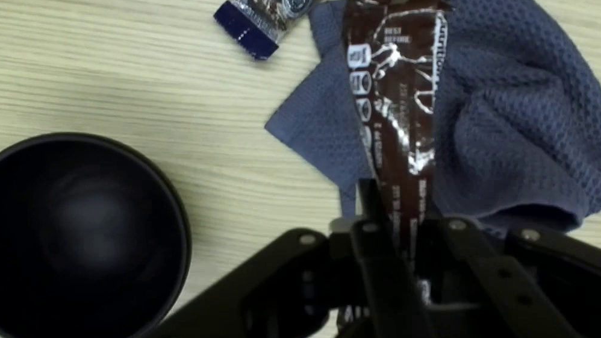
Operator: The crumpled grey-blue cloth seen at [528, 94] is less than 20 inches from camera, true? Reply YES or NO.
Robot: YES
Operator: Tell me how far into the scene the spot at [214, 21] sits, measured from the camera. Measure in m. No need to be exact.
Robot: 0.29 metres.
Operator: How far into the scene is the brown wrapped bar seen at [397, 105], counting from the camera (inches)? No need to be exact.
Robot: I'd estimate 5 inches.
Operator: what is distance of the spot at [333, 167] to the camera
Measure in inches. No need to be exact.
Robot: Around 12 inches.
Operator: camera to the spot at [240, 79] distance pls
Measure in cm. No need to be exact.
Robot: Roughly 29 centimetres from the viewpoint.
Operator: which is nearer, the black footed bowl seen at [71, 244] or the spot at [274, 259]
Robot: The spot at [274, 259], it seems.
